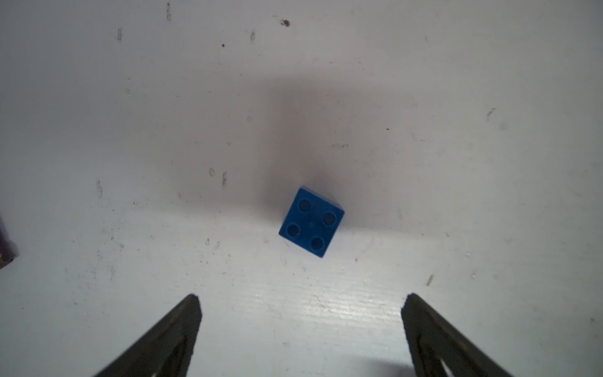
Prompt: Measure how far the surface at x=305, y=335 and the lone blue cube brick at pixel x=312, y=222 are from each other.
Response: 8.5 centimetres

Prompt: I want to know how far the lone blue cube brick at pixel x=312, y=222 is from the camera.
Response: The camera is 13.1 centimetres from the lone blue cube brick at pixel x=312, y=222.

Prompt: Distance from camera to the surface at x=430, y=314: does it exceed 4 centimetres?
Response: Yes

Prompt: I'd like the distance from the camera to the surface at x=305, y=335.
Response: It's about 15.5 centimetres away.

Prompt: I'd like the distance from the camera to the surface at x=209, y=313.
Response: About 16.0 centimetres.

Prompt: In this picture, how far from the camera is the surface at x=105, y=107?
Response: Close to 15.7 centimetres.

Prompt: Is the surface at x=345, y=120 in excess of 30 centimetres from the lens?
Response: No

